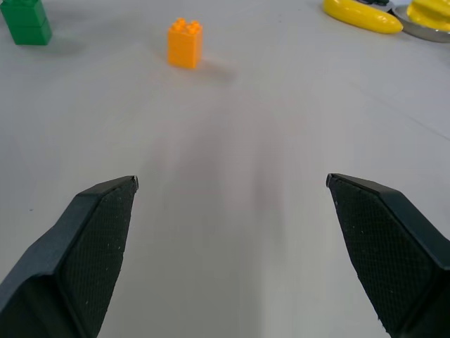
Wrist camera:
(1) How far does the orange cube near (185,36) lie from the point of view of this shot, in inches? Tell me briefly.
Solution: Around 11.1 inches.
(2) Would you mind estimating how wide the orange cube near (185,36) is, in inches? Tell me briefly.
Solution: Maybe 1.5 inches.
